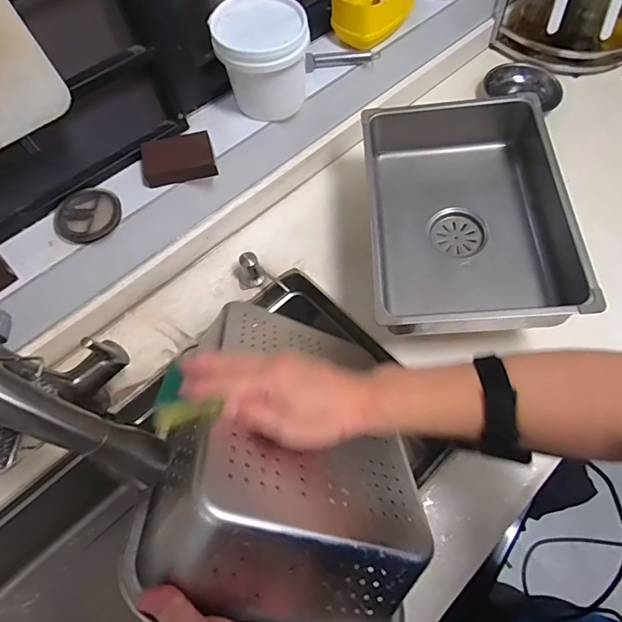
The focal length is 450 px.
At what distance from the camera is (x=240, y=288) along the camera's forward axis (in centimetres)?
72.2

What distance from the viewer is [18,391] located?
0.971 ft

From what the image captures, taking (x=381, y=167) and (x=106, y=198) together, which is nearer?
(x=106, y=198)

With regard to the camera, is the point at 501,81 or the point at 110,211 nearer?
the point at 110,211

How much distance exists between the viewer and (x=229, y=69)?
609 millimetres

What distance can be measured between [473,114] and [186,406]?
1.875ft

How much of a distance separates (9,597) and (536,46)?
1307mm

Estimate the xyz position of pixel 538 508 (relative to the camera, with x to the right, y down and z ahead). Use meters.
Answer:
(0.602, 0.519, 1.179)

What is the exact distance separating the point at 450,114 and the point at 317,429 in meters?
0.523

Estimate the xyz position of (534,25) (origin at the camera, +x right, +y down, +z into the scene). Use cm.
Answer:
(43.2, -54.9, 82.4)

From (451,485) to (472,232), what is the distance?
0.353 metres

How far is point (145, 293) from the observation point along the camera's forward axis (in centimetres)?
72.3

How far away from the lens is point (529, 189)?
63.3 centimetres

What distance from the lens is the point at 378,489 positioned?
1.344 ft

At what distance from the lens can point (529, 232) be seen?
0.630 metres

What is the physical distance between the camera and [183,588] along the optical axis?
1.123 ft

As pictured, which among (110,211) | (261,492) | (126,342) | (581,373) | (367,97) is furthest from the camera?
(367,97)

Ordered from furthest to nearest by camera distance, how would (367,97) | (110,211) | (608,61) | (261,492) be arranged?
(608,61) → (367,97) → (110,211) → (261,492)

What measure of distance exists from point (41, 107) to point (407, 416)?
47.2 cm

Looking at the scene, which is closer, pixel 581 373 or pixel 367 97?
pixel 581 373

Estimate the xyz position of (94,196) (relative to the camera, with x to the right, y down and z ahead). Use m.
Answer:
(-0.284, -0.153, 0.612)

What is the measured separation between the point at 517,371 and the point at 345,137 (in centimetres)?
56.6

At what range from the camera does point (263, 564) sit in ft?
1.119
